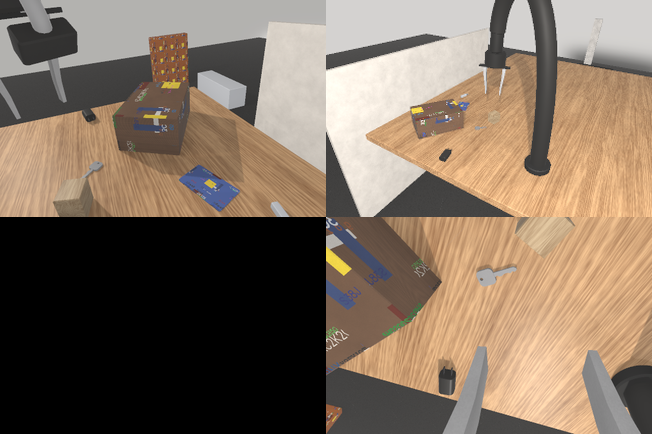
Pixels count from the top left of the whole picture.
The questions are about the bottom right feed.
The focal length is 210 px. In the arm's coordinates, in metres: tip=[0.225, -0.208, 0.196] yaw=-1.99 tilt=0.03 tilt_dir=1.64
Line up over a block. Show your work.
Block: pixel (543, 225)
Spot straight below the gripper: (533, 256)
Gap right in the image ≈ 0.006 m
Gap up in the image ≈ 0.044 m
Image right, in the arm's axes = (cos(yaw), sin(yaw)) = (cos(-1.99), sin(-1.99)) = (-0.407, -0.913)
Image up, in the arm's axes = (-sin(yaw), cos(yaw)) = (0.913, -0.407)
Move = gap right × image right + gap up × image up = 0.006 × (-0.407, -0.913) + 0.044 × (0.913, -0.407) = (0.038, -0.023) m
New position = tip + move = (0.225, -0.208) + (0.038, -0.023) = (0.263, -0.231) m
Length of the move = √(0.038² + (-0.023)²) = 0.044 m
Lined up before the move (within 0.02 m)? 0.044 ≥ 0.02, so no
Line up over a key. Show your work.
Key: pixel (492, 275)
Spot straight below the gripper: (533, 256)
Gap right in the image ≈ -0.049 m
Gap up in the image ≈ -0.026 m
Image right, in the arm's axes = (cos(yaw), sin(yaw)) = (cos(-1.99), sin(-1.99)) = (-0.407, -0.913)
Image up, in the arm's axes = (-sin(yaw), cos(yaw)) = (0.913, -0.407)
Move = gap right × image right + gap up × image up = -0.049 × (-0.407, -0.913) + (-0.026) × (0.913, -0.407) = (-0.004, 0.055) m
New position = tip + move = (0.225, -0.208) + (-0.004, 0.055) = (0.221, -0.153) m
Length of the move = √((-0.004)² + 0.055²) = 0.055 m
Lined up before the move (within 0.02 m)? 0.055 ≥ 0.02, so no
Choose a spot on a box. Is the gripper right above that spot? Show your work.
Box: pixel (326, 280)
Spot straight below the gripper: (533, 256)
Gap right in the image ≈ -0.177 m
Gap up in the image ≈ 0.001 m
Image right, in the arm's axes = (cos(yaw), sin(yaw)) = (cos(-1.99), sin(-1.99)) = (-0.407, -0.913)
Image up, in the arm's axes = (-sin(yaw), cos(yaw)) = (0.913, -0.407)
Move = gap right × image right + gap up × image up = -0.177 × (-0.407, -0.913) + 0.001 × (0.913, -0.407) = (0.073, 0.161) m
New position = tip + move = (0.225, -0.208) + (0.073, 0.161) = (0.298, -0.047) m
Length of the move = √(0.073² + 0.161²) = 0.177 m
Lined up (within 0.02 m)? 0.177 ≥ 0.02, so no
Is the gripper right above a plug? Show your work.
Plug: pixel (447, 382)
Spot straight below the gripper: (533, 256)
Gap right in the image ≈ -0.129 m
Gap up in the image ≈ -0.216 m
Image right, in the arm's axes = (cos(yaw), sin(yaw)) = (cos(-1.99), sin(-1.99)) = (-0.407, -0.913)
Image up, in the arm's axes = (-sin(yaw), cos(yaw)) = (0.913, -0.407)
Move = gap right × image right + gap up × image up = -0.129 × (-0.407, -0.913) + (-0.216) × (0.913, -0.407) = (-0.145, 0.206) m
New position = tip + move = (0.225, -0.208) + (-0.145, 0.206) = (0.080, -0.002) m
Length of the move = √((-0.145)² + 0.206²) = 0.252 m
Lined up (within 0.02 m)? 0.252 ≥ 0.02, so no
